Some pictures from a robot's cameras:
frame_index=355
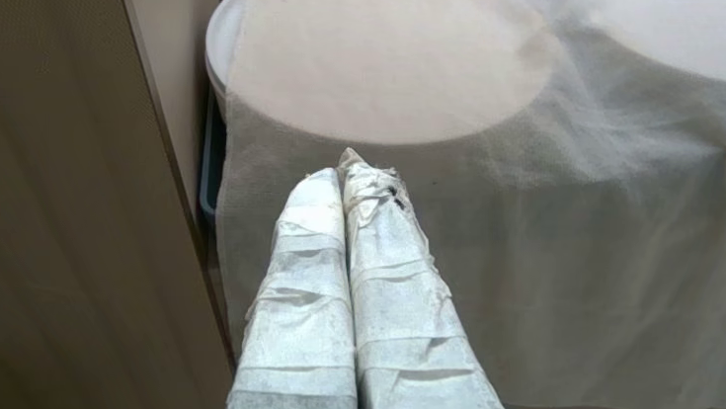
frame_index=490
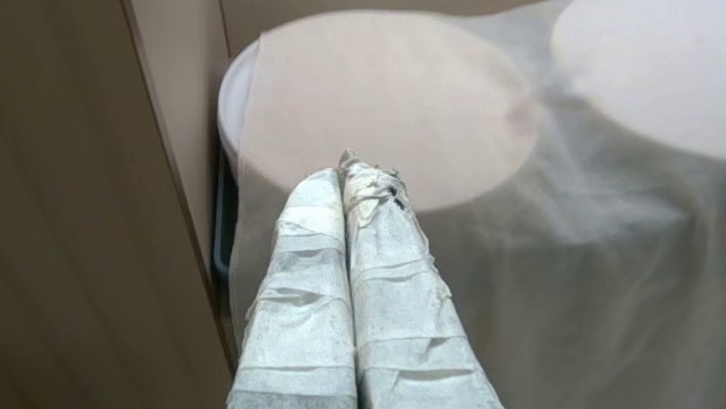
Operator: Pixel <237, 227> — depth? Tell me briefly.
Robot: That's 0.423m.
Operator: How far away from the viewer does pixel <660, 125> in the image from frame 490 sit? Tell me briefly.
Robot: It's about 0.475m away.
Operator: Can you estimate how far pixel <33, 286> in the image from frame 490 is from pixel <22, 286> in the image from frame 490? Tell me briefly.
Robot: They're about 0.008m apart.
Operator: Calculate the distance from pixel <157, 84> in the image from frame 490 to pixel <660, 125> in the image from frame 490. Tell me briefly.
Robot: About 0.353m apart.
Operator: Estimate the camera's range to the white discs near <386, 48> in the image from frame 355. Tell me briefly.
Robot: That's 0.438m.
